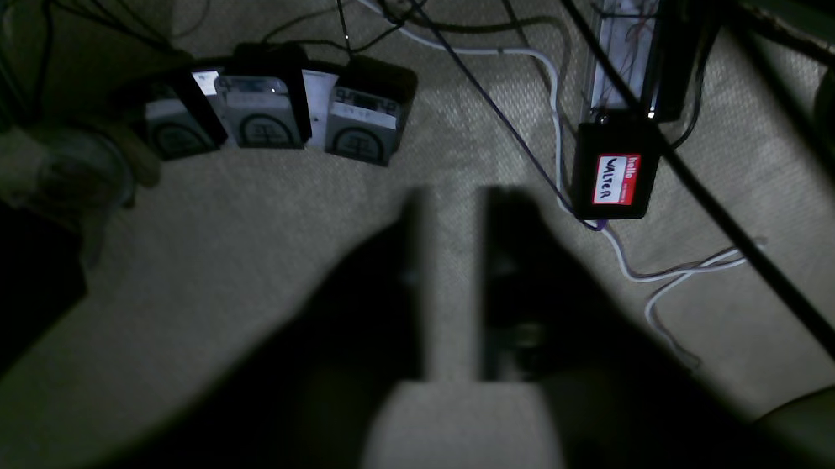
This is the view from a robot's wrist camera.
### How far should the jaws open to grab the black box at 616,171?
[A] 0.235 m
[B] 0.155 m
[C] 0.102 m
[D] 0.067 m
C

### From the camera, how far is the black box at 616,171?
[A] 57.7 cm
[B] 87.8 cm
A

